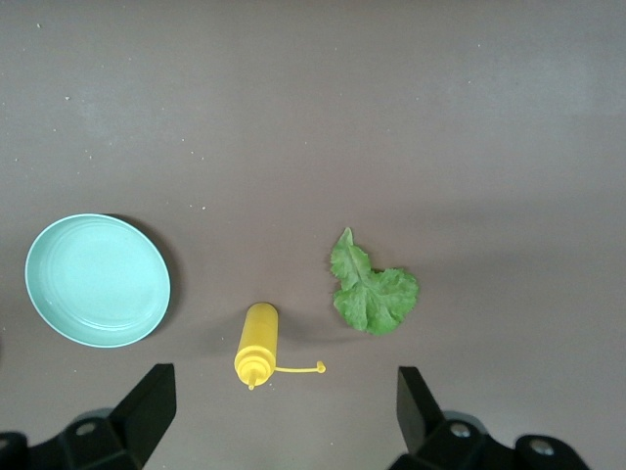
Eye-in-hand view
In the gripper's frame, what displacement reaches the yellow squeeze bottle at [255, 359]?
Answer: 5.5 centimeters left; 11.0 centimeters down; 25.5 centimeters forward
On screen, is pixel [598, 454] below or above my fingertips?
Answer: below
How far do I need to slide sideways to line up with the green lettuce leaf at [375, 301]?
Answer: 10.3 centimeters right
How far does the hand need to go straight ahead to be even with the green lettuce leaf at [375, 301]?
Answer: ~38.8 centimeters
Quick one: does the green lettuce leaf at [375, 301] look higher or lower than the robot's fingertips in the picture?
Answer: higher
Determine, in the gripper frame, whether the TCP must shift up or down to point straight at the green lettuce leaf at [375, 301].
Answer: down
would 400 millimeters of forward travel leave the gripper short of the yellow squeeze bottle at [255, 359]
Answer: no
